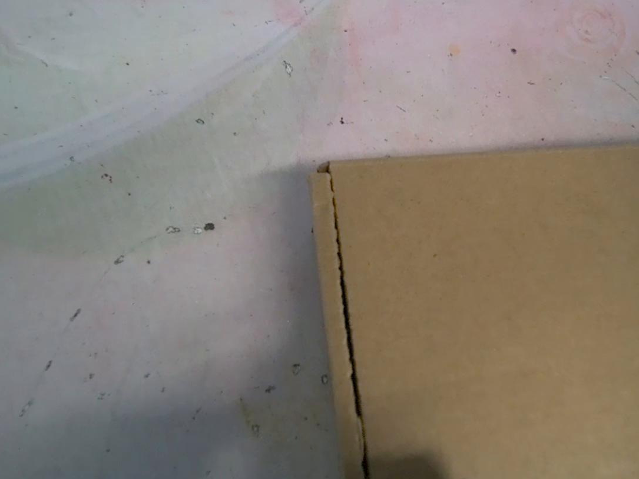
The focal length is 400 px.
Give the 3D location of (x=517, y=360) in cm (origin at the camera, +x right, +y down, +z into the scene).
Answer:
(5.7, 3.3, 10.5)

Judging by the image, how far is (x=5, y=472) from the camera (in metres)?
0.135

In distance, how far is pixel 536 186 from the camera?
129 millimetres

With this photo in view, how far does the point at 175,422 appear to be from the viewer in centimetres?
13.9

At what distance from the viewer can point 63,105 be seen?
18.9cm

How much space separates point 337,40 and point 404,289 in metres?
0.142

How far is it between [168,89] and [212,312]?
0.099 metres

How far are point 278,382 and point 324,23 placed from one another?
0.540 feet

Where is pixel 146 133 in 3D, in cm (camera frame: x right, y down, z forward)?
(-7.1, -4.1, 18.4)

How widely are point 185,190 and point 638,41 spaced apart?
255 mm

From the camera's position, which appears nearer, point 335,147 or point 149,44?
point 335,147

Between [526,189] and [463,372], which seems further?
[526,189]

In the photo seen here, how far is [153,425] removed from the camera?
139mm

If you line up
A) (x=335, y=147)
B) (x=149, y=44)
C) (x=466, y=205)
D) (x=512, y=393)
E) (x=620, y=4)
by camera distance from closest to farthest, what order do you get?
(x=512, y=393), (x=466, y=205), (x=335, y=147), (x=149, y=44), (x=620, y=4)

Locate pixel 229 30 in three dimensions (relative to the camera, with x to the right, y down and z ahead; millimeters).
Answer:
(-41, -93, 207)

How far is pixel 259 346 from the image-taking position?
5.83 inches

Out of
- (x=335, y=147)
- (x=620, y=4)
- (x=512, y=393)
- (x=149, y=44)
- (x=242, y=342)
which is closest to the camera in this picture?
(x=512, y=393)

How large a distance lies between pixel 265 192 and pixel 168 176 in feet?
0.130

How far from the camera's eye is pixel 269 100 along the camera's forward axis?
0.191 meters

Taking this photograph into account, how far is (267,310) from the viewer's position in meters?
0.153

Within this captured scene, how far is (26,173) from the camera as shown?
0.176 metres

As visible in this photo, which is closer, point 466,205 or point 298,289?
point 466,205

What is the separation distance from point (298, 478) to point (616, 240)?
13.0cm
